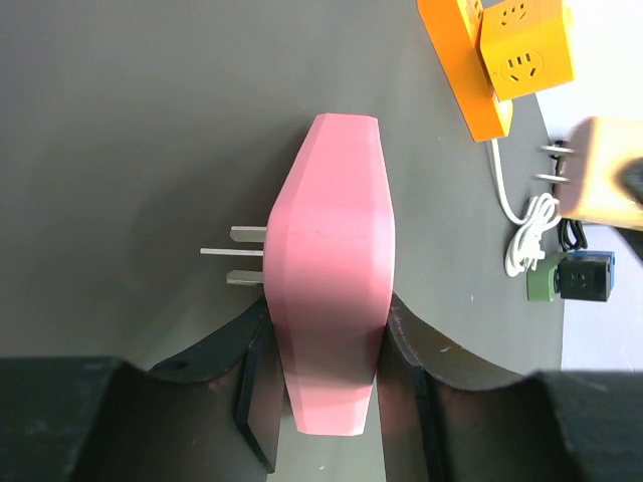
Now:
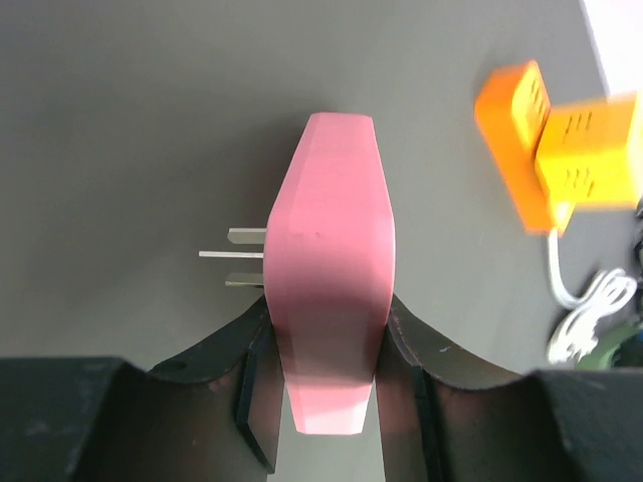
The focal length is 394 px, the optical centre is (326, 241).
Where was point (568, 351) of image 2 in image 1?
[522, 266]
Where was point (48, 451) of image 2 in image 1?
on the gripper
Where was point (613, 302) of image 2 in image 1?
[549, 221]
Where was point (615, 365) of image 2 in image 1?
[557, 286]
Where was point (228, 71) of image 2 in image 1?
out of view
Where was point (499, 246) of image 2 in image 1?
[455, 153]
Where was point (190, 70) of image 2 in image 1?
out of view
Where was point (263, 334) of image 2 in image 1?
on the gripper
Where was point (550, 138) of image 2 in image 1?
[489, 31]
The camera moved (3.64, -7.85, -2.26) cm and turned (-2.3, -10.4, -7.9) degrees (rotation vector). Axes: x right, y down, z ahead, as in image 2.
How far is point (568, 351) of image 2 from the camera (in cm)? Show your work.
Same point in image 1: (522, 266)
Lens distortion: small
Corrected for the turn = (522, 266) rotated by (2.3, 10.4, 7.9) degrees = (615, 287)
Parallax in y = 287 - 351 = -64 px
Pixels from centre = 287 - 241 = 46 px
Depth = (focal length * move down - pixels from centre * move ahead) / parallax = (394 * (-7.85) - 46 * (-2.26)) / (-64) = (-3092.9 - (-103.96)) / (-64) = -2988.94 / (-64) = 46.7 cm
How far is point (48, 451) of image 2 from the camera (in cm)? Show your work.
Same point in image 1: it moves with the camera, so can't triangulate
Depth ≈ 3.0 cm
